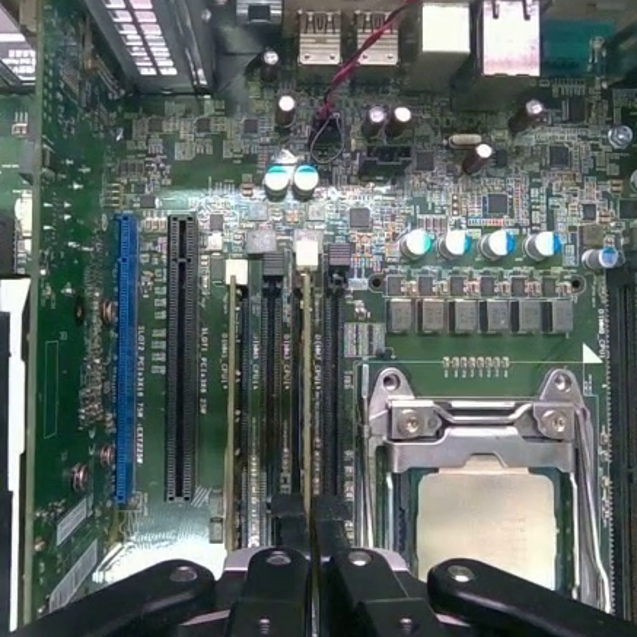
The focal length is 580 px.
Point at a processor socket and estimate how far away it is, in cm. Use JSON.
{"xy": [483, 522], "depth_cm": 17.8}
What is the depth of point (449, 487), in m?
0.18
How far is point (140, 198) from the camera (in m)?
0.19
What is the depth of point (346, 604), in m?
0.10
